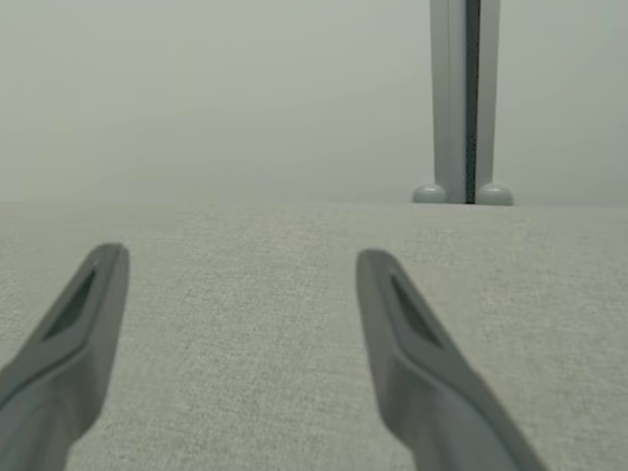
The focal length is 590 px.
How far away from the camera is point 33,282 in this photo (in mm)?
373

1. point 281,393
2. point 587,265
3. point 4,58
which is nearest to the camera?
point 281,393

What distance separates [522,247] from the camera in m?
0.353

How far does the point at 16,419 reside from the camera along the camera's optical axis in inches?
2.61

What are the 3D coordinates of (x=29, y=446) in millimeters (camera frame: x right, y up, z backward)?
(-33, -25, -65)

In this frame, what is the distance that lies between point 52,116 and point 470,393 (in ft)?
2.856

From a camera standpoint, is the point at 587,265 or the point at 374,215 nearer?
the point at 587,265

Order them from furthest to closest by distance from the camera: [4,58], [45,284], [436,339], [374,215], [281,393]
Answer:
[4,58] > [374,215] > [45,284] > [281,393] > [436,339]

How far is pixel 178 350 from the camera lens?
0.294 meters

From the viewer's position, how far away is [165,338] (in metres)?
0.304

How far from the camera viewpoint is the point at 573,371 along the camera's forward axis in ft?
0.845

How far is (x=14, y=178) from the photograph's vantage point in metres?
0.910

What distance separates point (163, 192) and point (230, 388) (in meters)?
0.593

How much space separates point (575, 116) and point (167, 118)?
19.07 inches

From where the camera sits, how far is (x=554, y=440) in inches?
8.93

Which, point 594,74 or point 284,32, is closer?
point 594,74

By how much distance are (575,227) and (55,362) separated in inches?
14.03

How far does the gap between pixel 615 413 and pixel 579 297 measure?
7.9 cm

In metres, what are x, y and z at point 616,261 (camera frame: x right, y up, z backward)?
(0.163, -0.014, -0.332)

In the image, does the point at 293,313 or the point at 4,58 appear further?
the point at 4,58

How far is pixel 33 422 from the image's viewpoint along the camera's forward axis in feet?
0.220

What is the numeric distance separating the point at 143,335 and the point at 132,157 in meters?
0.562

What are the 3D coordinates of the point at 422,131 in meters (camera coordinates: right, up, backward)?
(0.122, 0.120, -0.681)
